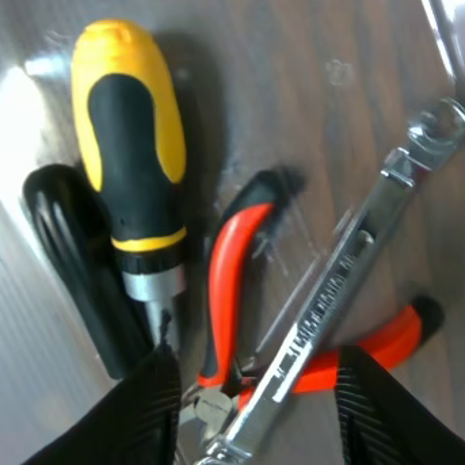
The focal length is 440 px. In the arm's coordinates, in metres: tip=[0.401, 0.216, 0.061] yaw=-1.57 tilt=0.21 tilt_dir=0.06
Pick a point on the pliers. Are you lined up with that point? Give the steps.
Pliers: at (216, 397)
Where the gripper would land: (259, 269)
Gap right in the picture ≈ -0.016 m
Gap up in the picture ≈ -0.047 m
Picture right, in the arm's axes = (cos(yaw), sin(yaw)) = (cos(-1.57), sin(-1.57)) = (0.001, -1.000)
Picture up, in the arm's axes = (-sin(yaw), cos(yaw)) = (1.000, 0.001)
Move = gap right × picture right + gap up × picture up = -0.016 × (0.001, -1.000) + (-0.047) × (1.000, 0.001) = (-0.047, 0.016) m
Goal = tip + move = (0.401, 0.216) + (-0.047, 0.016) = (0.354, 0.232) m
Length of the move = √((-0.047)² + 0.016²) = 0.050 m
Lined up (within 0.02 m)? 0.050 ≥ 0.02, so no
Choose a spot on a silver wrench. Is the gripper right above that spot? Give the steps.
Silver wrench: at (437, 132)
Where the gripper would land: (259, 269)
Gap right in the picture ≈ 0.061 m
Gap up in the picture ≈ 0.051 m
Picture right, in the arm's axes = (cos(yaw), sin(yaw)) = (cos(-1.57), sin(-1.57)) = (0.001, -1.000)
Picture up, in the arm's axes = (-sin(yaw), cos(yaw)) = (1.000, 0.001)
Move = gap right × picture right + gap up × picture up = 0.061 × (0.001, -1.000) + 0.051 × (1.000, 0.001) = (0.051, -0.061) m
Goal = tip + move = (0.401, 0.216) + (0.051, -0.061) = (0.452, 0.155) m
Length of the move = √(0.051² + (-0.061)²) = 0.080 m
Lined up (within 0.02 m)? 0.080 ≥ 0.02, so no
